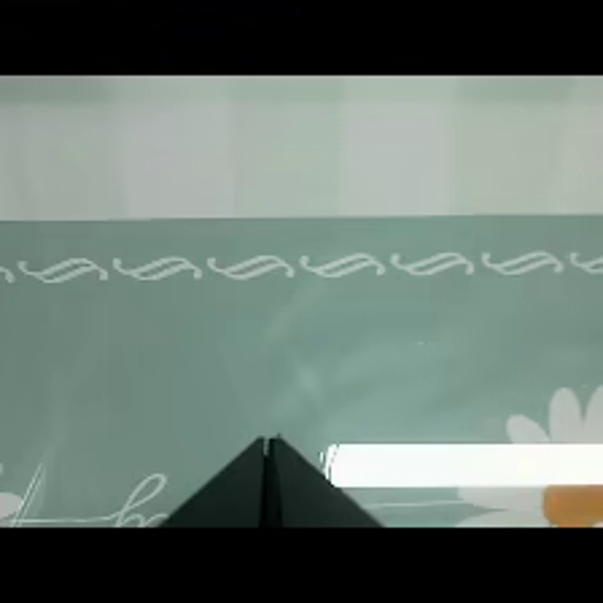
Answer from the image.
> Can you measure the spot at column 348, row 313 to the spot at column 475, row 510 (millimetres)?
Close to 127 millimeters.
> What's the range from the camera to the spot at column 475, row 510 (millimetres)?
Roughly 309 millimeters.
> Find the distance between the spot at column 71, row 179 and the camera. Measure in millimetres.
Somewhere near 239 millimeters.
> How do the spot at column 41, row 499 and the spot at column 71, row 111 compare, which is closer to the camera?
The spot at column 71, row 111, by the look of it.
